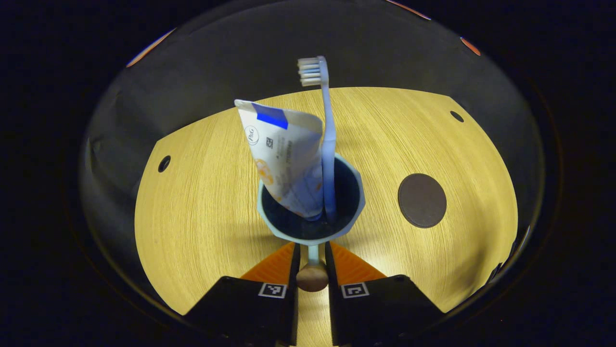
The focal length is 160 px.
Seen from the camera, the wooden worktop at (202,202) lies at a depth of 25.2 centimetres.
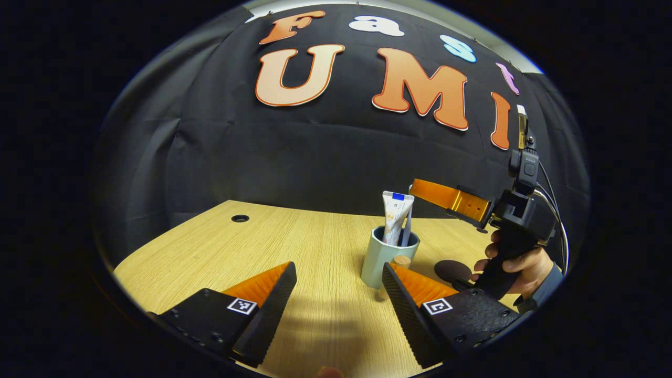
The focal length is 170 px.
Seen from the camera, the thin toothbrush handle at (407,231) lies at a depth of 23.6 centimetres.
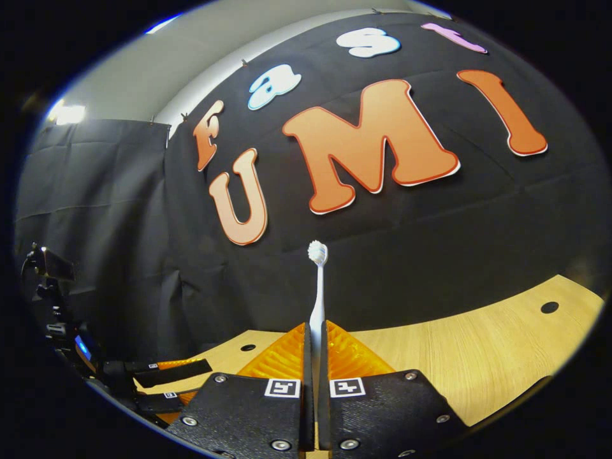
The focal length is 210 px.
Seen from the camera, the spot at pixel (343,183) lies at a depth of 44.0 centimetres.
